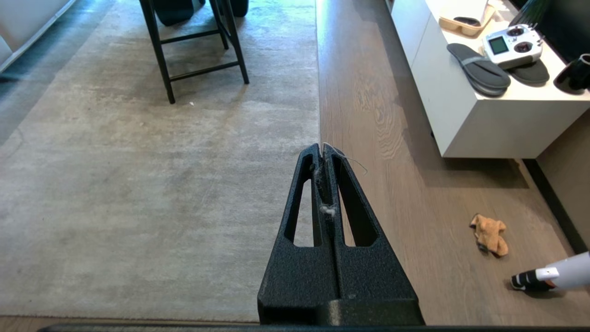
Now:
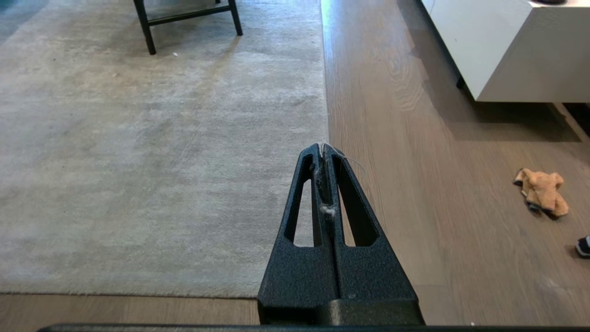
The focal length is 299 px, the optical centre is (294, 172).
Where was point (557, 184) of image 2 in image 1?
[500, 230]
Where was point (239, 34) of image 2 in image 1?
[246, 82]
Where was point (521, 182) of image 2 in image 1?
[475, 226]
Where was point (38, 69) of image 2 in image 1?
[77, 118]
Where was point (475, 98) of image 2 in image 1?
[442, 154]
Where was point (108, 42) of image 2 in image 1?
[133, 90]
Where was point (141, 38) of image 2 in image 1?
[161, 86]
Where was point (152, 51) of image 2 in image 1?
[171, 101]
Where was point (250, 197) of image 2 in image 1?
[258, 238]
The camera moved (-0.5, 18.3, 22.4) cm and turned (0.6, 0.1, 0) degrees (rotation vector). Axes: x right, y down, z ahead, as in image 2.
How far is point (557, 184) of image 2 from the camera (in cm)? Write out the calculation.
In image 1: (500, 230)
Lens distortion: small
Without the rotation = (500, 230) rotated by (-0.6, -0.1, 0) degrees = (500, 233)
Shift in x = 500 - 557 = -57 px
Pixels from centre = 500 - 294 = 206 px
Depth = (focal length * move right - pixels from centre * move ahead) / shift = (299 * (-0.5) - 206 * 22.4) / (-57) = (-149.5 - 4614.4) / (-57) = -4763.9 / (-57) = 83.6 cm
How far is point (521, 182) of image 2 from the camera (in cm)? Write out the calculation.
In image 1: (475, 226)
Lens distortion: small
Without the rotation = (475, 226) rotated by (-0.6, -0.1, 0) degrees = (475, 229)
Shift in y = 229 - 182 = 47 px
Pixels from centre = 229 - 172 = 57 px
Depth = (focal length * move down - pixels from centre * move ahead) / shift = (299 * 18.3 - 57 * 22.4) / 47 = (5471.7 - 1276.8) / 47 = 4194.9 / 47 = 89.3 cm
